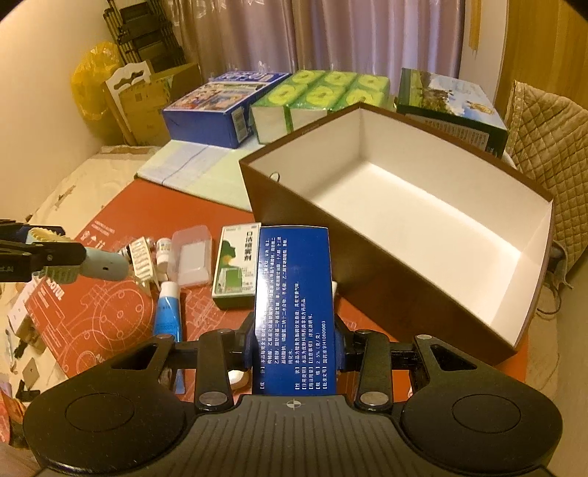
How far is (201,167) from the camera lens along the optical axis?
0.522 m

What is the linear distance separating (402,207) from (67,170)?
6.128 feet

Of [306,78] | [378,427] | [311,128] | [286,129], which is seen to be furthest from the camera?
[306,78]

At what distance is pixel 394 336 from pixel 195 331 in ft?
0.755

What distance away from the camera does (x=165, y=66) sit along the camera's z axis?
146.1 centimetres

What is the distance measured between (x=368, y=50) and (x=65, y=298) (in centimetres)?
156.8

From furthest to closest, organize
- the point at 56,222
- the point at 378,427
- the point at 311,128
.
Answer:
the point at 56,222, the point at 311,128, the point at 378,427

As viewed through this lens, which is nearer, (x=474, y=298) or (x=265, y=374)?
(x=265, y=374)

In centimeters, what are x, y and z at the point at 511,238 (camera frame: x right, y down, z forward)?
(32.8, -2.3, 31.7)

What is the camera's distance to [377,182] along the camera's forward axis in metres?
0.436

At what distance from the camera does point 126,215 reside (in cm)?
46.5

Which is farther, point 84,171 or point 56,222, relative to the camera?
point 84,171

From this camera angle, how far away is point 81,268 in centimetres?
16.6

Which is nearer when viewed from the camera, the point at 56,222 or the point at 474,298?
the point at 474,298

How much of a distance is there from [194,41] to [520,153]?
1.972m

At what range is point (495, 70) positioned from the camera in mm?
416

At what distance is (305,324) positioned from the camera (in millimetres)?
111

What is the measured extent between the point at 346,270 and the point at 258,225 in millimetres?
148

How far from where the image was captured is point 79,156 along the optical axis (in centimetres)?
128.3

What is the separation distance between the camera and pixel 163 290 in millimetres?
316

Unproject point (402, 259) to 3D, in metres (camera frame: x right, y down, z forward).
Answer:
(0.143, 0.007, 0.340)

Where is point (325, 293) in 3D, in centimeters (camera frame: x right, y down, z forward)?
(1.4, 1.7, 11.7)

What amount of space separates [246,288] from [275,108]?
0.353 m
